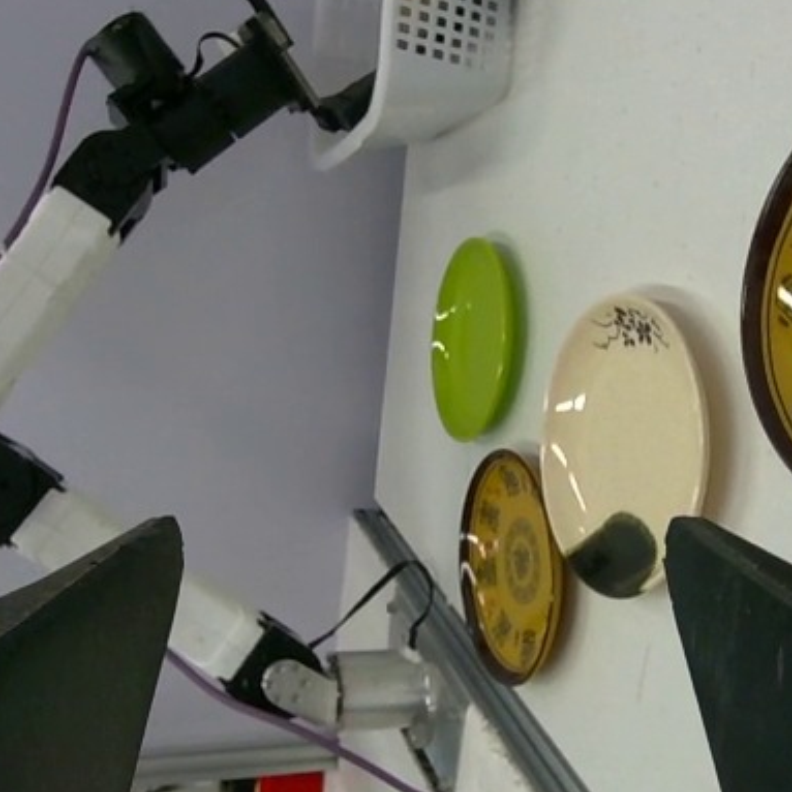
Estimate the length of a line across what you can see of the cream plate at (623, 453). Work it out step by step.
Actual size ~ 14.8 cm
Edge pixels: (624, 296), (624, 596)
Apparent size = 596 - 296 = 300 px
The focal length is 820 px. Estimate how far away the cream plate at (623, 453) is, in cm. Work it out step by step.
Depth = focal length * actual size / apparent size = 820 * 14.8 / 300 = 40.5 cm
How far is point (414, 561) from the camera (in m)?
0.752
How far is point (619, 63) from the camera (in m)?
0.444
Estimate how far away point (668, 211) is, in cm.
39.6
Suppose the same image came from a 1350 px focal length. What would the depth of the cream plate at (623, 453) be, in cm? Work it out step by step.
Depth = focal length * actual size / apparent size = 1350 * 14.8 / 300 = 66.6 cm
